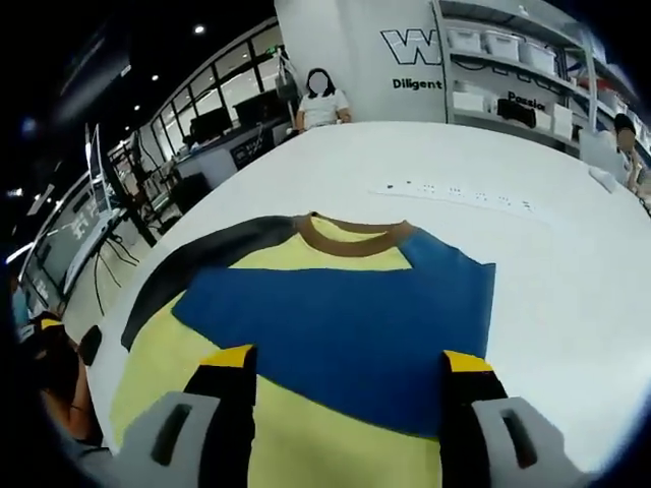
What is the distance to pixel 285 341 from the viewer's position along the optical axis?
0.162m

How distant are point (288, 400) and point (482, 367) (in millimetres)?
127

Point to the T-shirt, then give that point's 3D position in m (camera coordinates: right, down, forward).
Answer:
[326, 337], at (-0.009, 0.063, 0.159)

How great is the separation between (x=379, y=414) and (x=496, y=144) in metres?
0.688

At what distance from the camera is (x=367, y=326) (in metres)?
0.158

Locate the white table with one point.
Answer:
(571,264)

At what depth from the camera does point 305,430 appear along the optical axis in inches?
4.27

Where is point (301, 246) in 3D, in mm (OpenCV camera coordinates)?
(-41, -11, 243)

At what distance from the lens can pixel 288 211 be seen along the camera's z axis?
0.320 m

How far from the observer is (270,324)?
176mm

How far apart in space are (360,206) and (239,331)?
0.217 meters

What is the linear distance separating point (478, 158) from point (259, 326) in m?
0.514

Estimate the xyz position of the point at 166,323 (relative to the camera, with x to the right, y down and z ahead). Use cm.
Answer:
(-21.1, 8.4, 19.2)

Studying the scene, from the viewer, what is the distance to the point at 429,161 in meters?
0.375

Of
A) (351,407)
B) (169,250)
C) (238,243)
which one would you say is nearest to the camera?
(351,407)

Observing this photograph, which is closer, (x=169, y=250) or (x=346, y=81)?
(x=169, y=250)

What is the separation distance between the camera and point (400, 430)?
0.322 feet

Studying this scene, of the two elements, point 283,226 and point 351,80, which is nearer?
point 283,226

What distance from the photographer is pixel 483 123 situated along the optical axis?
55.33 inches
